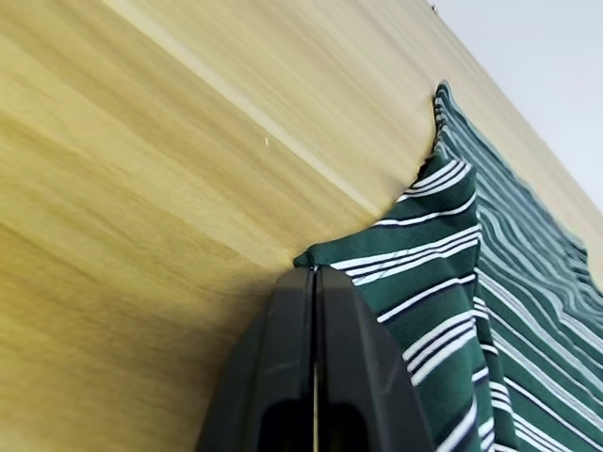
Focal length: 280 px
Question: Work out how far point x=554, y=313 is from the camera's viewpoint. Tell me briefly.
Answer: In camera coordinates, point x=554, y=313 has a depth of 21.7 centimeters.

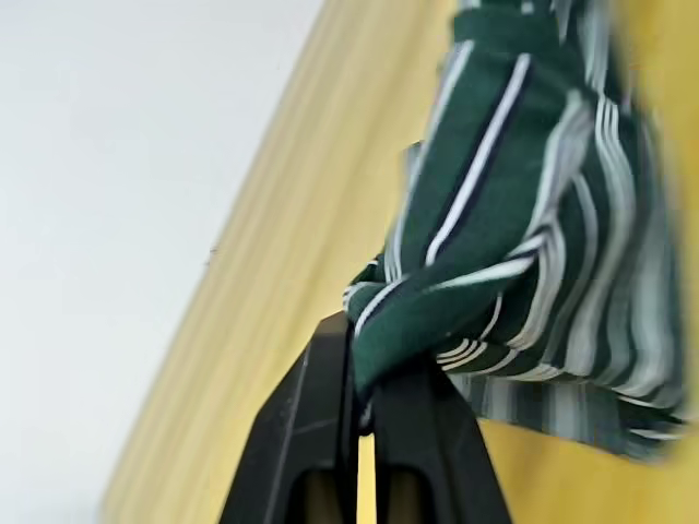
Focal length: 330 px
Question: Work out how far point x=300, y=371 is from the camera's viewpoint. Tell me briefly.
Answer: In camera coordinates, point x=300, y=371 has a depth of 6.6 centimeters.

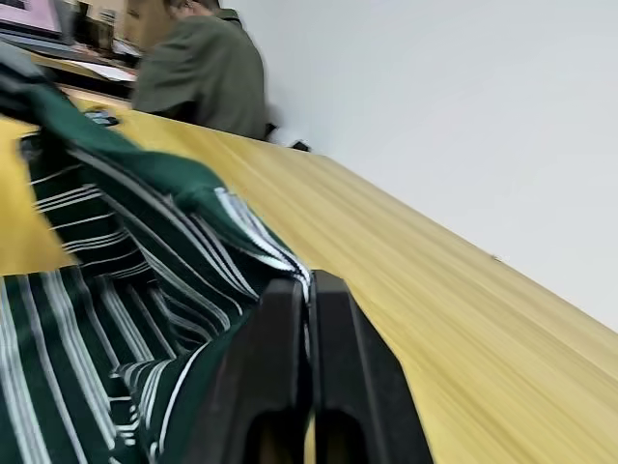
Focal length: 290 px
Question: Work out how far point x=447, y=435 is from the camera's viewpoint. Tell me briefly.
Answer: In camera coordinates, point x=447, y=435 has a depth of 25.3 centimeters.

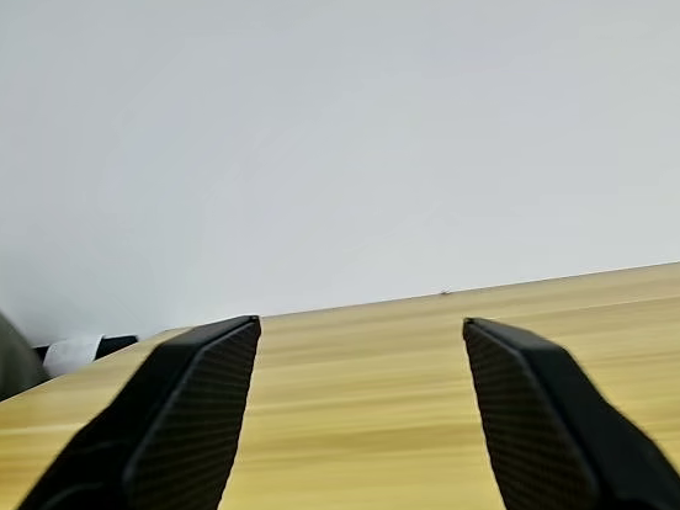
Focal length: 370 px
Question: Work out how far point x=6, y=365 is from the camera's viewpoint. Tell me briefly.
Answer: In camera coordinates, point x=6, y=365 has a depth of 68.0 centimeters.

